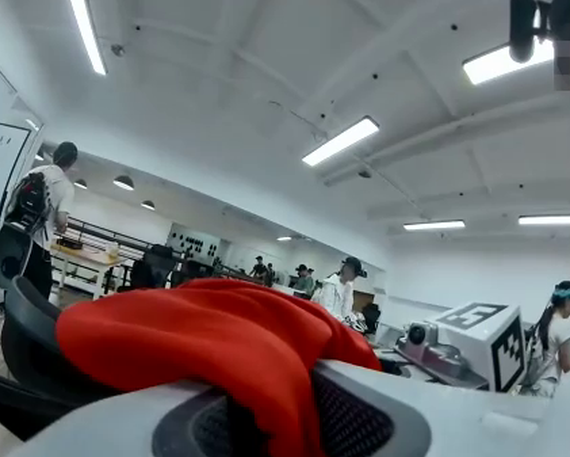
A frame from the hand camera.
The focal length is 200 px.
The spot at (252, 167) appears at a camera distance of 4.1 metres.
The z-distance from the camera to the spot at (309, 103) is 3.1 metres.
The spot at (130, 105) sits 3.1 metres from the camera.
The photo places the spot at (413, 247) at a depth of 5.3 metres.
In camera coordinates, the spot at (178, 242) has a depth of 6.2 metres.
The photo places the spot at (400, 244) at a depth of 5.7 metres.
